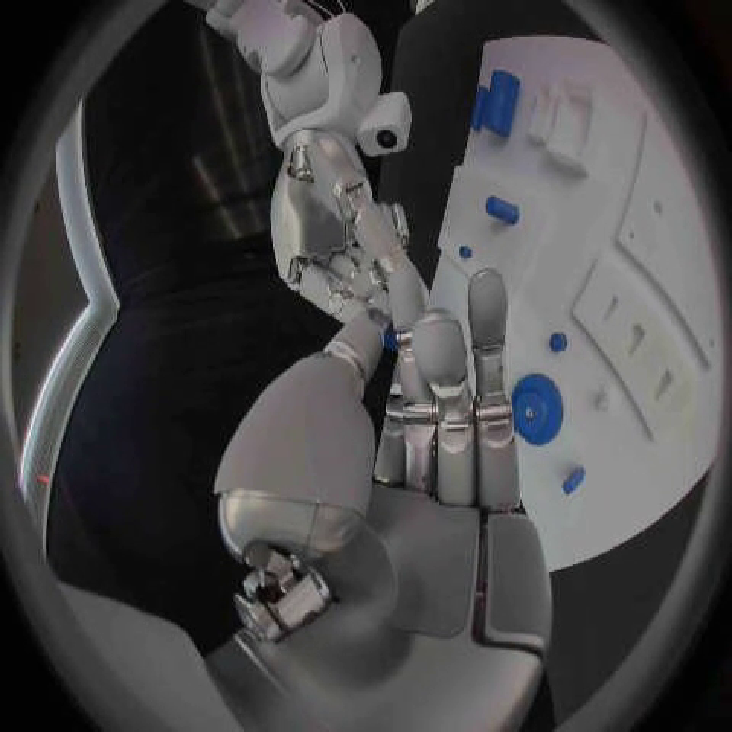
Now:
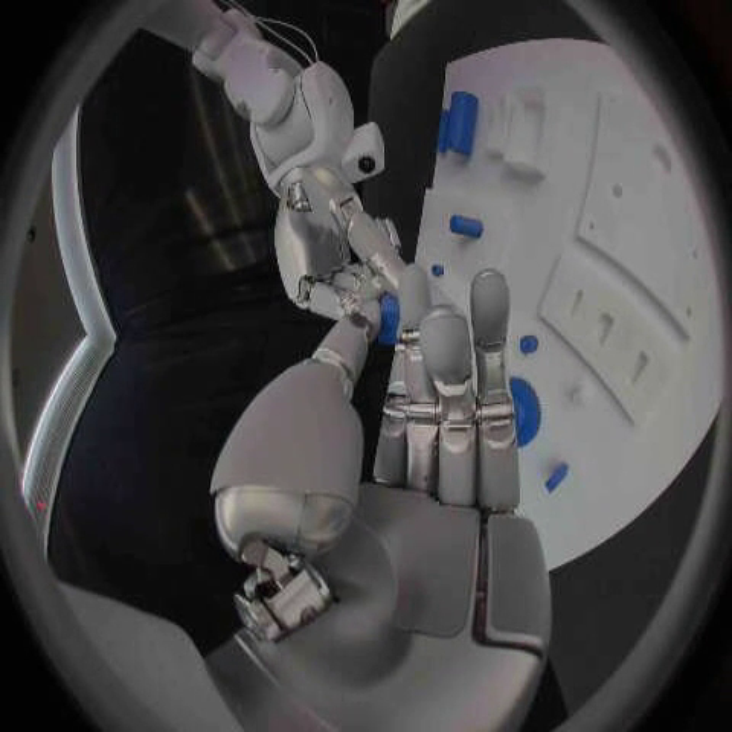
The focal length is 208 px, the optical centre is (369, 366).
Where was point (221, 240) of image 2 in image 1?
[229, 207]
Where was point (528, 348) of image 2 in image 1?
[558, 346]
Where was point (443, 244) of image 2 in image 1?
[471, 226]
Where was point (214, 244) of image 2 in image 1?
[221, 211]
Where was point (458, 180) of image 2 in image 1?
[492, 161]
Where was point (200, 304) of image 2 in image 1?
[205, 272]
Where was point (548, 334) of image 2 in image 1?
[578, 335]
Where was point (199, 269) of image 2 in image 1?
[204, 236]
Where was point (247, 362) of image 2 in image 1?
[252, 332]
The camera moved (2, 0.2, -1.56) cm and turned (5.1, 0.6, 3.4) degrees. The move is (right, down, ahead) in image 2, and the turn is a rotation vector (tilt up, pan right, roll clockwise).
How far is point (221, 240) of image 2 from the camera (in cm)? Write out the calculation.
Match in image 1: (229, 207)
Lens distortion: too large to triangulate
Estimated depth: about 105.7 cm
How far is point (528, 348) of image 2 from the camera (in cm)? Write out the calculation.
Match in image 1: (558, 346)
Lens distortion: too large to triangulate
Estimated depth: about 15.7 cm
